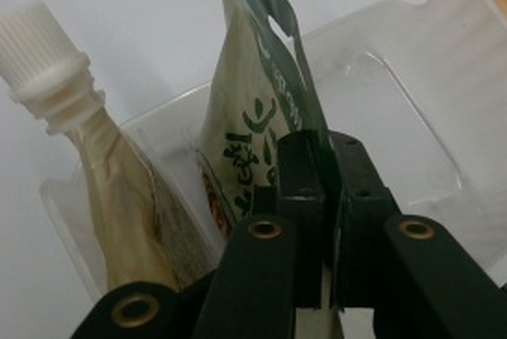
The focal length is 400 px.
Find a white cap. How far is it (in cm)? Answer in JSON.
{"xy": [23, 41], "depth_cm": 8.6}
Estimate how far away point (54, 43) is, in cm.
8.9
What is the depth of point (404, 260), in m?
0.064
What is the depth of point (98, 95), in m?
0.098
